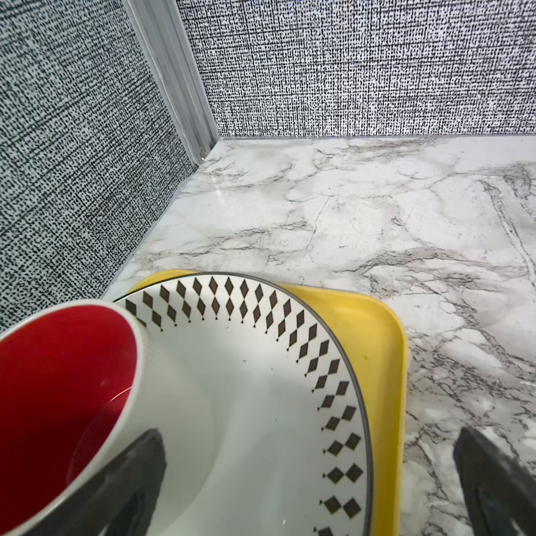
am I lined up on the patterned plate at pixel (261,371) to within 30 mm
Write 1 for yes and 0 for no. 0
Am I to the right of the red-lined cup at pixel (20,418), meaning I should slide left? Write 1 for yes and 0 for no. 1
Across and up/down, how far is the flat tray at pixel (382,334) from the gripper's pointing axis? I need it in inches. Aligning the claw with the flat tray at pixel (382,334) in the gripper's own frame takes 2.0 in to the right and 1.4 in down.
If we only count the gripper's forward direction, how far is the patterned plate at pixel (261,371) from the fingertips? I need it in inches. About 3.0 in, forward only.
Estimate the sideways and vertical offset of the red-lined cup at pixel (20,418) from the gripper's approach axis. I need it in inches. The alignment correction needed for the red-lined cup at pixel (20,418) in the tool frame is 4.9 in to the left and 0.9 in down.
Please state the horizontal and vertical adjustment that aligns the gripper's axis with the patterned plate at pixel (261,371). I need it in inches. It's 1.1 in to the left and 1.8 in down.
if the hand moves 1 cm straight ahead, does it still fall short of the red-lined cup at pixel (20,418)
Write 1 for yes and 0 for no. 1
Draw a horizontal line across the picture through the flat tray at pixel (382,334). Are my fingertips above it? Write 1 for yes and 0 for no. 0.
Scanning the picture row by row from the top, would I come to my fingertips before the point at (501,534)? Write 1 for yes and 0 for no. 1.
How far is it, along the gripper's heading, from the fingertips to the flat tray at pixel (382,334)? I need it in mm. About 99 mm along the axis.
